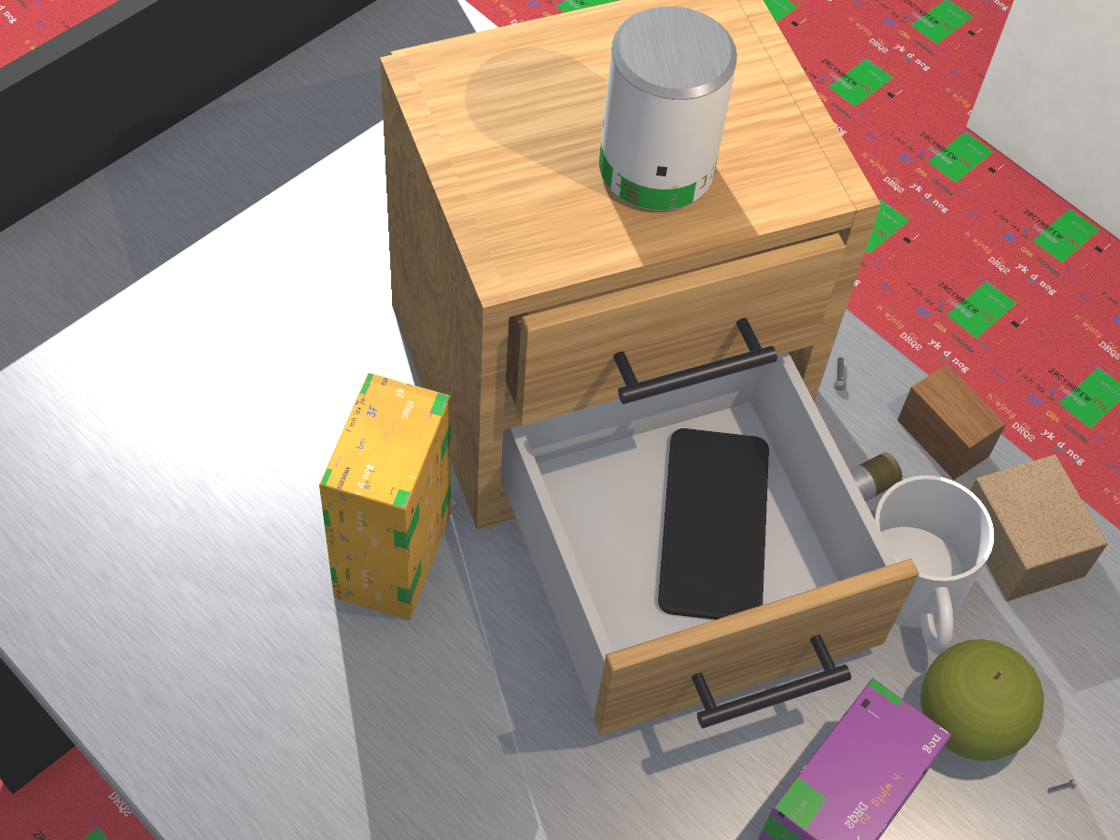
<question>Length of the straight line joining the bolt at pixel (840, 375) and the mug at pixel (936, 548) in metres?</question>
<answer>0.16</answer>
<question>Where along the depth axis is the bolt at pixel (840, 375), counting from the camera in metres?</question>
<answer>1.35</answer>
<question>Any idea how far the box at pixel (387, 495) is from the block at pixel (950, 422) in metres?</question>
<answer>0.45</answer>
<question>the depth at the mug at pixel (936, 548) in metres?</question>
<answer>1.28</answer>
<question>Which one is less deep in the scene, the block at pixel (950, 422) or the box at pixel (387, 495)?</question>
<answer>box</answer>
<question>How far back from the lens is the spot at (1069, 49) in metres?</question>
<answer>2.47</answer>
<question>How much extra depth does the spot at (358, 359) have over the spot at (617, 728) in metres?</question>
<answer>0.18</answer>
